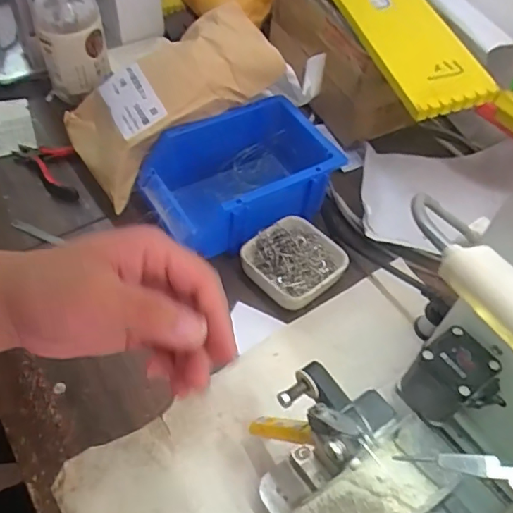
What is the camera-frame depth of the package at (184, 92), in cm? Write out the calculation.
Edge pixels: (87, 168), (255, 26)
Physical size parallel to the image plane ≈ 22.9 cm
Apparent size = √((255 − 87)² + (168 − 26)²) = 220 px
Focal length ≈ 530 px
Depth = focal length × physical size ÷ apparent size = 530 × 22.9 ÷ 220 = 55.2 cm
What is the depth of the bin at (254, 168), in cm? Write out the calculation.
Edge pixels: (158, 221), (332, 142)
Physical size parallel to the image plane ≈ 19.7 cm
Apparent size = √((332 − 158)² + (221 − 142)²) = 191 px
Depth = focal length × physical size ÷ apparent size = 530 × 19.7 ÷ 191 = 54.7 cm
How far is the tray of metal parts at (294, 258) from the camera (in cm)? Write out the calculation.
Edge pixels: (262, 230), (324, 292)
Physical size parallel to the image plane ≈ 8.5 cm
Apparent size = √((324 − 262)² + (292 − 230)²) = 88 px
Depth = focal length × physical size ÷ apparent size = 530 × 8.5 ÷ 88 = 51.2 cm
